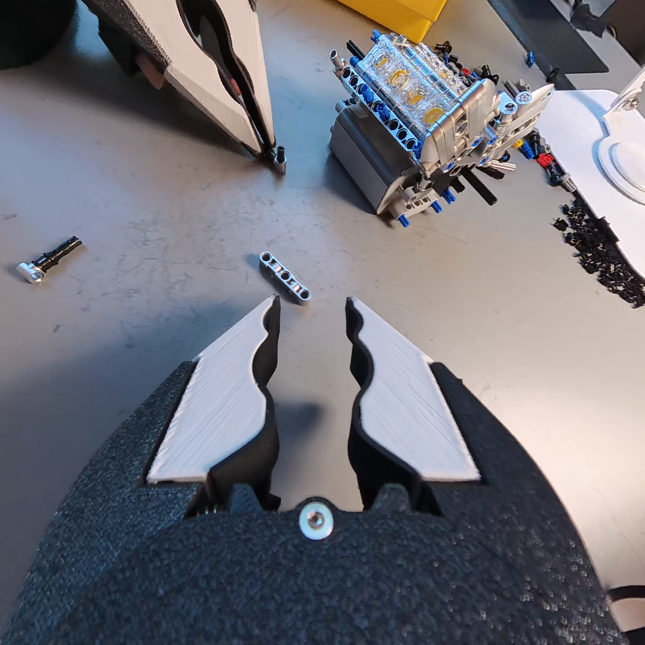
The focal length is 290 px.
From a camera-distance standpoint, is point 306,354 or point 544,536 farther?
point 306,354

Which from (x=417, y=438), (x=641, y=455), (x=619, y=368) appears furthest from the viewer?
(x=619, y=368)

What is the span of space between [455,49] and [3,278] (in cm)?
42.9

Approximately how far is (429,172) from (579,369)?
0.17 metres

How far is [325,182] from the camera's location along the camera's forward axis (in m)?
0.21

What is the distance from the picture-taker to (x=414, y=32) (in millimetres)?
295

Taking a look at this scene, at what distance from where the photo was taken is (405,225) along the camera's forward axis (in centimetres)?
20.5

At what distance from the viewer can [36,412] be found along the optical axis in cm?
12.9

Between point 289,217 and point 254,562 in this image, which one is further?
point 289,217

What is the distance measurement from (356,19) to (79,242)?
13.07 inches

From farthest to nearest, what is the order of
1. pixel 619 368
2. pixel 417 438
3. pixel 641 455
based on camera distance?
pixel 619 368, pixel 641 455, pixel 417 438

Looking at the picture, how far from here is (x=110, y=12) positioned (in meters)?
0.14

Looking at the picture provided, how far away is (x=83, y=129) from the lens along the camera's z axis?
188 mm

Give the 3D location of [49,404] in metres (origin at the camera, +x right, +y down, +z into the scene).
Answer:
(-0.125, 0.038, 0.131)

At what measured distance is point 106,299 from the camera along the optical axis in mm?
153

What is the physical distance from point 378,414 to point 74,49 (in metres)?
0.32

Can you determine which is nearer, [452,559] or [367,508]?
[452,559]

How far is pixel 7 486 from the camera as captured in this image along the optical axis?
0.384 ft

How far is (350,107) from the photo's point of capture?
201 mm

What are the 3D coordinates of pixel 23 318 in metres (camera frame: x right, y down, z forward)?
(-0.147, -0.002, 0.142)

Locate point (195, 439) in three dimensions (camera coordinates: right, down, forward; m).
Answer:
(-0.030, 0.028, 0.069)

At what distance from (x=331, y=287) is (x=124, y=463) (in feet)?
0.47

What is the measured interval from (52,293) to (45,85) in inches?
6.01
